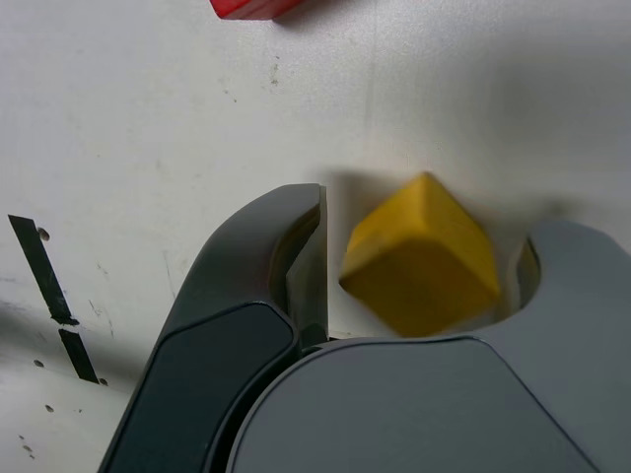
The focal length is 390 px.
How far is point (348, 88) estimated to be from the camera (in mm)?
144

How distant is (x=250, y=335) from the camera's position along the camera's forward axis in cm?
6.9

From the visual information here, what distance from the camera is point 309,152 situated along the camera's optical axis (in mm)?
162

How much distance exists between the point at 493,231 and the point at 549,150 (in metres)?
0.04

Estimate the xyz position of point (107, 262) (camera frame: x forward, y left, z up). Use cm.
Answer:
(23.5, 12.6, -1.6)

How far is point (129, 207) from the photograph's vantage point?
20.8cm

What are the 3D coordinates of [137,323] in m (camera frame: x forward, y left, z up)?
(0.256, 0.117, -0.058)

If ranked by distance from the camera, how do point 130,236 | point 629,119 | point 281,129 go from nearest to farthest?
point 629,119 → point 281,129 → point 130,236

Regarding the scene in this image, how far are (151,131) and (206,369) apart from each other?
147 millimetres

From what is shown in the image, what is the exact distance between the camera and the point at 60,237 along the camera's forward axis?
237 mm

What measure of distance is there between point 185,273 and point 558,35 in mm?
197

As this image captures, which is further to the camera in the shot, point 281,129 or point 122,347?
point 122,347

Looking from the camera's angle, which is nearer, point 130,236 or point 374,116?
point 374,116

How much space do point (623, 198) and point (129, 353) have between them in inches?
11.73

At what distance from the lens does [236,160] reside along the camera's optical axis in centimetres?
17.4

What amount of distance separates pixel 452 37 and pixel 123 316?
0.25 meters

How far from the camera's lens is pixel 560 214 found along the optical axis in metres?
0.14

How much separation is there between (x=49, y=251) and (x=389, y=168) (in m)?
0.23

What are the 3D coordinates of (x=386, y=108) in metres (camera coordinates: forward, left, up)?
(0.144, -0.028, 0.048)

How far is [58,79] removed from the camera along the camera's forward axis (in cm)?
18.1

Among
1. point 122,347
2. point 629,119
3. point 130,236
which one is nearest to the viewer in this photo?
point 629,119

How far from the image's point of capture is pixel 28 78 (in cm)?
18.6

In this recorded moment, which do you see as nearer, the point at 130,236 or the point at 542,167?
the point at 542,167
